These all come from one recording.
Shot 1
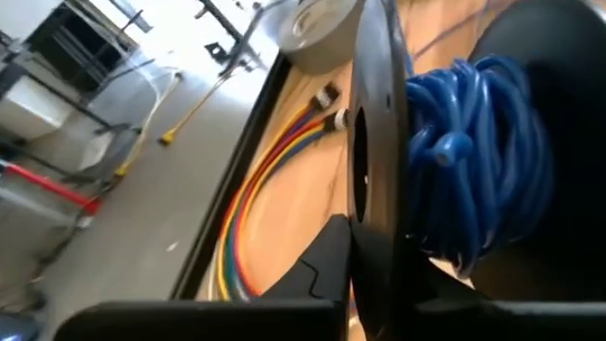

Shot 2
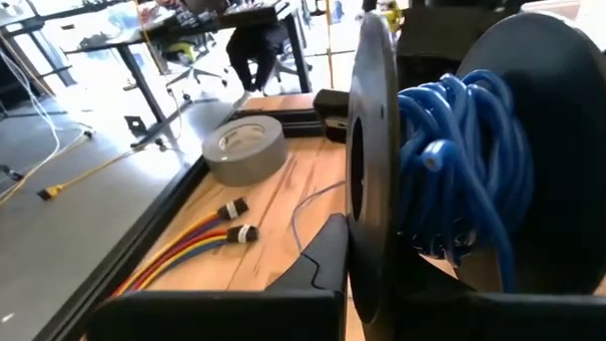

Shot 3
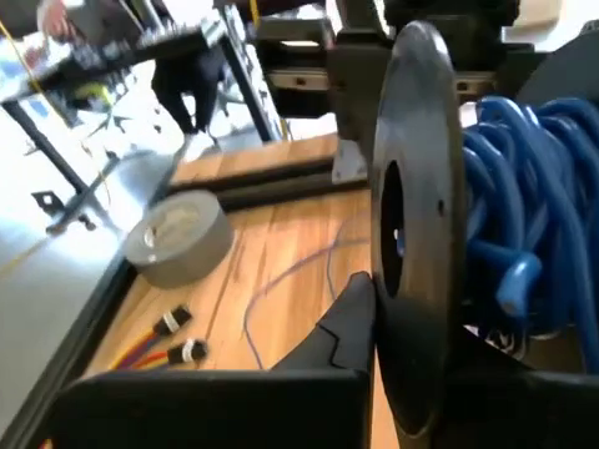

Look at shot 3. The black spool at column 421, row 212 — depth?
roughly 0.07 m

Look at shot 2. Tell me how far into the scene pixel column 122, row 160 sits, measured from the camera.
roughly 2.53 m

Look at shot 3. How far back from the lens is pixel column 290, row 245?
roughly 0.52 m

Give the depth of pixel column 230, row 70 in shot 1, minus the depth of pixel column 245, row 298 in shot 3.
2.40 m

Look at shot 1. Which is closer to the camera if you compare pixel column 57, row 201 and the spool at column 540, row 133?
the spool at column 540, row 133

